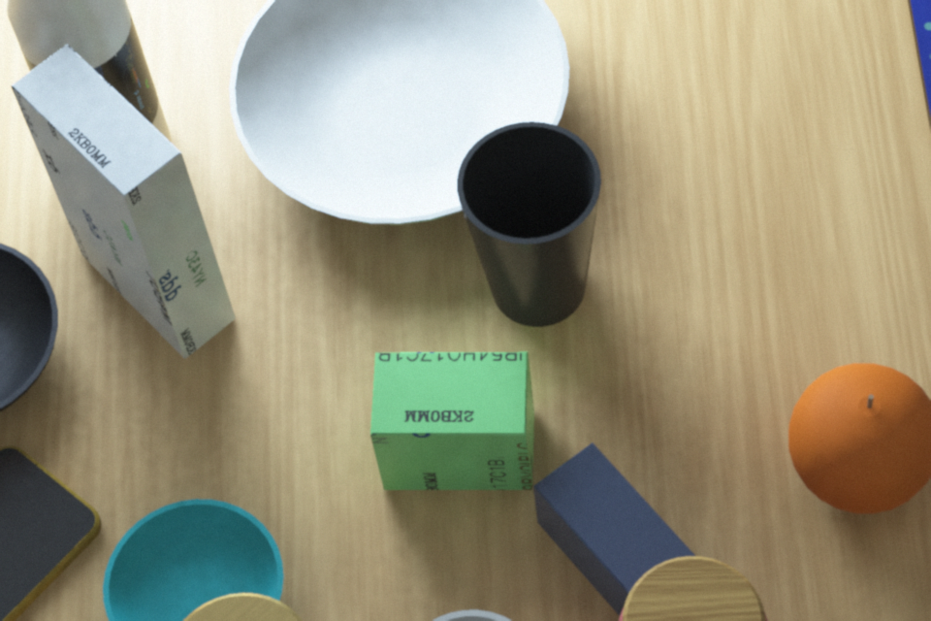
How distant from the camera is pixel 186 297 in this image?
1.217 metres

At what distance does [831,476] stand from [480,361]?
181mm

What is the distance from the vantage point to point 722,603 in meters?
1.048

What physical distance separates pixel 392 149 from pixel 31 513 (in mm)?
283

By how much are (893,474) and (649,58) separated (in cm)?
31.3

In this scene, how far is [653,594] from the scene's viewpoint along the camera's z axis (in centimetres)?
105.3

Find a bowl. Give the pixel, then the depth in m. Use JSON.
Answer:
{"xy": [389, 96], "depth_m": 1.327}

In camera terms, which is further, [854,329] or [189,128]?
[189,128]

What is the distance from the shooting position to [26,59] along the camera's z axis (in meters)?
1.223

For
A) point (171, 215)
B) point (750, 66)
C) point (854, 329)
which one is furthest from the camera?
point (750, 66)

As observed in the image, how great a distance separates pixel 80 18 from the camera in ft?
3.892

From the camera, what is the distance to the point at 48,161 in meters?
1.202

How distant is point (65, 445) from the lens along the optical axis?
1.238 meters

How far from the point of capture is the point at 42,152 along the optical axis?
1199 mm

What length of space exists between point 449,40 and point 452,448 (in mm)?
282

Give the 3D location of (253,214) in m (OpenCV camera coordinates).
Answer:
(-0.117, -0.053, 1.300)

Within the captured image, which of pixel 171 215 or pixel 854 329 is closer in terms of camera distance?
pixel 171 215

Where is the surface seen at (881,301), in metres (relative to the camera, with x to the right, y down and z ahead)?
(0.219, -0.005, 1.244)
